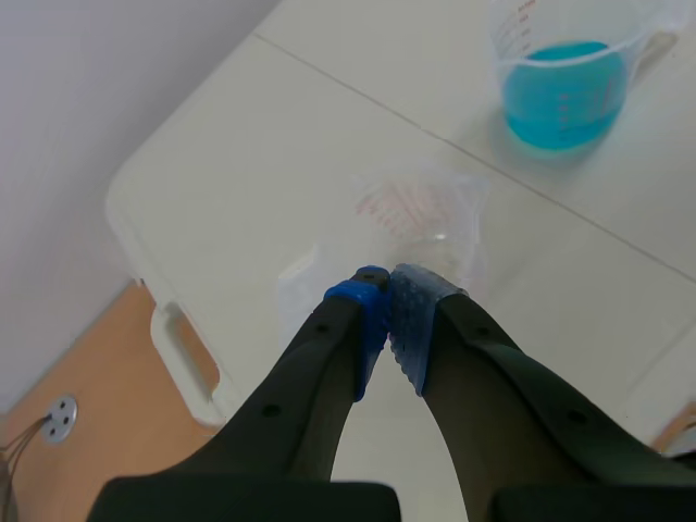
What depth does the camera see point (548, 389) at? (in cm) About 7.3 cm from the camera.
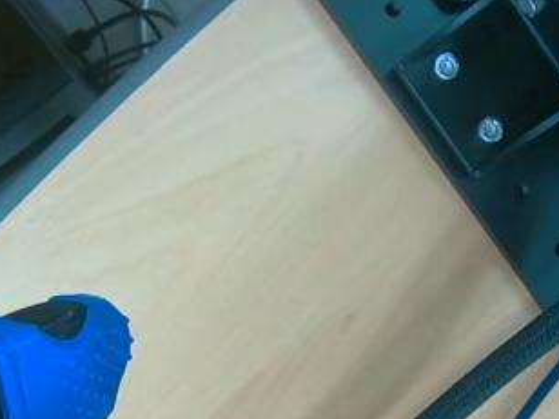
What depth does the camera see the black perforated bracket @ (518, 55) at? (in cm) About 27.9 cm from the camera.
